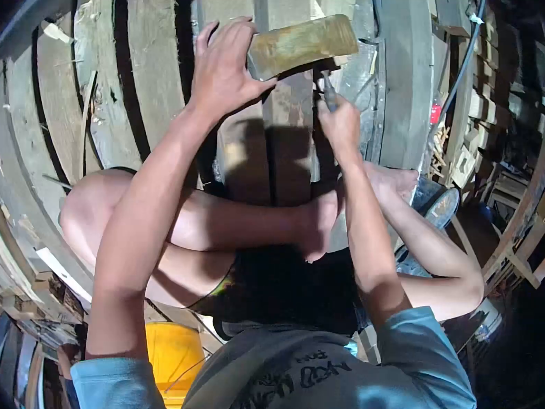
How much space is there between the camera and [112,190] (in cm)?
19.5

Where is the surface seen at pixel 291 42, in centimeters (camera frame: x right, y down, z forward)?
(2.2, -20.8, 21.4)

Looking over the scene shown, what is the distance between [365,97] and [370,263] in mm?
413

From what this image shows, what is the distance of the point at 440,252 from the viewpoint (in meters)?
0.36

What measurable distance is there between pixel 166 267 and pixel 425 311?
0.36 m

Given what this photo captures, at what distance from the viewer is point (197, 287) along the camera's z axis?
0.928 feet

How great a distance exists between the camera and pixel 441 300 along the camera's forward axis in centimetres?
31.5

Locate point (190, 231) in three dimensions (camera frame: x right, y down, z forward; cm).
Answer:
(-11.1, 3.5, 27.2)

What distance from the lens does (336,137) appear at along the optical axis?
0.34 m

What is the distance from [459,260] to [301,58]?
1.695 feet

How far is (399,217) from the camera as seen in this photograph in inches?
16.49

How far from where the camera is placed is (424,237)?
15.14 inches

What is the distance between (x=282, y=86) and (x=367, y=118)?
325 millimetres

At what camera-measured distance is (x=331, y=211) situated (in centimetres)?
40.4

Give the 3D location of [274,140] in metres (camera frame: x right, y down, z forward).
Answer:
(0.003, -0.104, 0.336)

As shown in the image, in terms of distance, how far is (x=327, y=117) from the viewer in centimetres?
34.9

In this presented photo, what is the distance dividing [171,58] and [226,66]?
0.08 meters

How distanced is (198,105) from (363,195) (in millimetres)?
278
